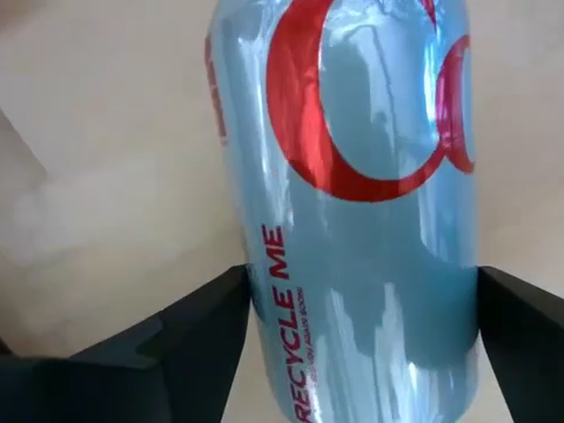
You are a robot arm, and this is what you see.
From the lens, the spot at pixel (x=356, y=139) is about 8.0 cm away.
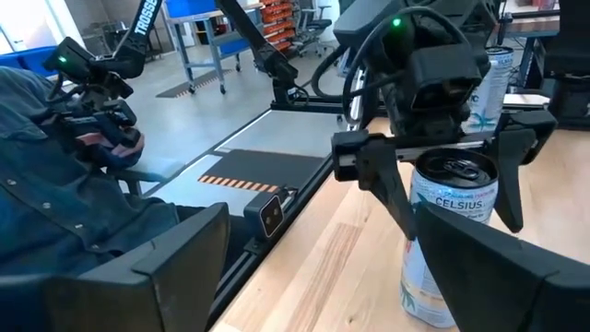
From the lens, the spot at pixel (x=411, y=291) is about 26.2 cm away.
